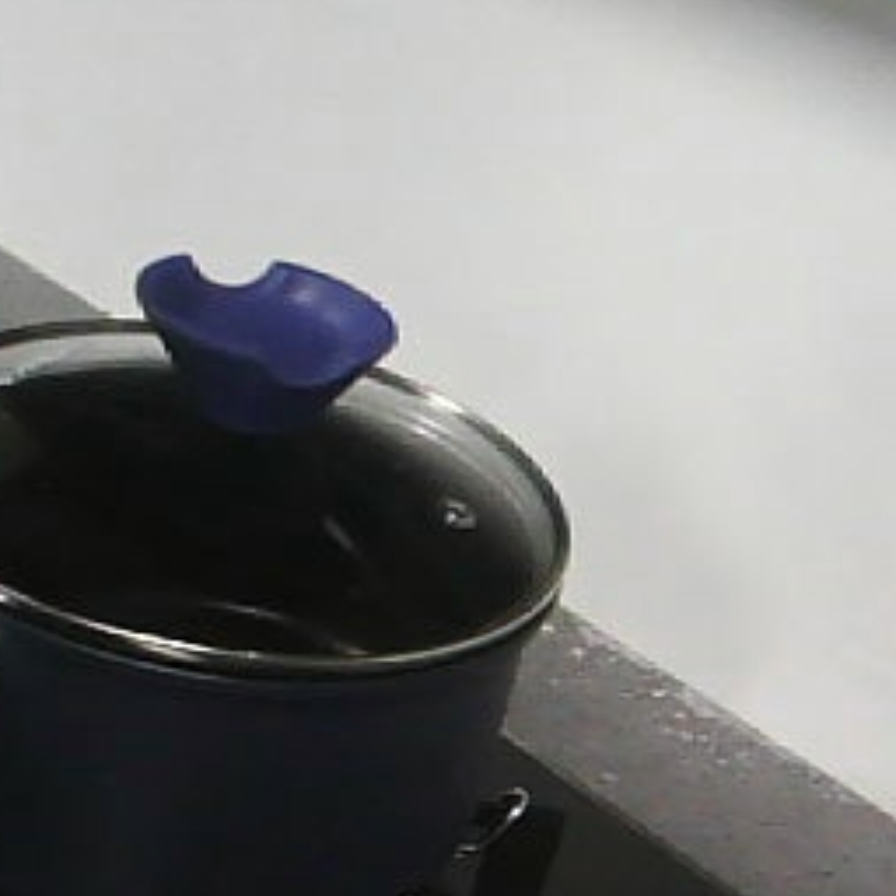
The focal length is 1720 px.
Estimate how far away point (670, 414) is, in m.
0.660
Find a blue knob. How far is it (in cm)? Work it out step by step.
Location: (264, 344)
Edge pixels: (165, 342), (382, 356)
Size in pixels = √((382 − 165)² + (356 − 342)²) = 217 px
Physical size ≈ 4.9 cm
Distance from the camera = focal length × physical size ÷ size in pixels = 1720 × 4.9 ÷ 217 = 38.8 cm
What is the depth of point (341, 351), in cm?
39.9
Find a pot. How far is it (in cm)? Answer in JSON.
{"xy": [183, 743], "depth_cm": 36.2}
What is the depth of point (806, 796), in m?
0.640
